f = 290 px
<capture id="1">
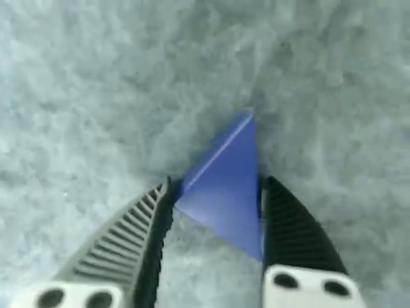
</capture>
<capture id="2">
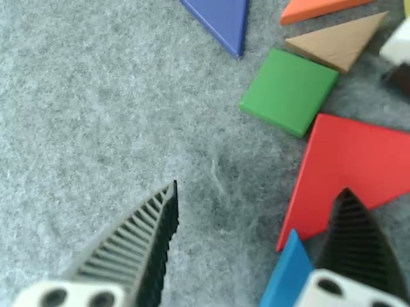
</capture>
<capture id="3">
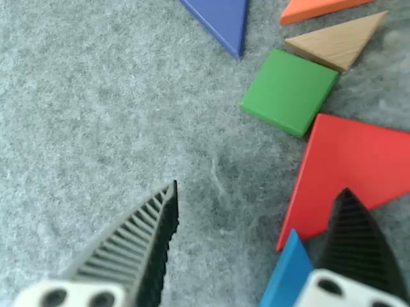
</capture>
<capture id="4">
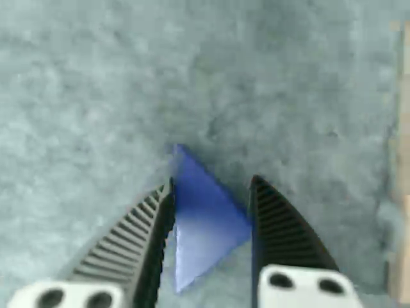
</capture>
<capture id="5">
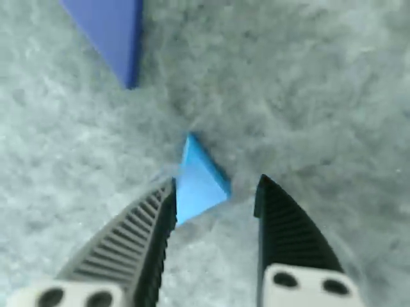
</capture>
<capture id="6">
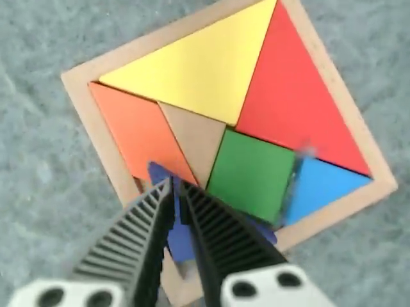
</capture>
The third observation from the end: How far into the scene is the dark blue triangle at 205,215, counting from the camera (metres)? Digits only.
0.117
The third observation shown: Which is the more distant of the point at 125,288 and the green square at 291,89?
green square at 291,89
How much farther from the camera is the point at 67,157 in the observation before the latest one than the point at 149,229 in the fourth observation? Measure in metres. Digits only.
0.037
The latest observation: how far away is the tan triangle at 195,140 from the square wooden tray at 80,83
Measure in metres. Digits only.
0.061
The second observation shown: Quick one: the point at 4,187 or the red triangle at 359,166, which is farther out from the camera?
point at 4,187
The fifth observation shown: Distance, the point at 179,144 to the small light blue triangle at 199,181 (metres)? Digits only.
0.018
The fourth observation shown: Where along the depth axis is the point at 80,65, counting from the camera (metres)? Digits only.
0.113
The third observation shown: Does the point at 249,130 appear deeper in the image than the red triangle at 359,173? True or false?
true
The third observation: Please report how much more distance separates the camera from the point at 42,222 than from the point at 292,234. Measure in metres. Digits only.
0.047
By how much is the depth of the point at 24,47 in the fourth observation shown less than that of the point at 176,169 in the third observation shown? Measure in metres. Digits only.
0.047
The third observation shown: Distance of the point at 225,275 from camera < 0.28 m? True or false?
true
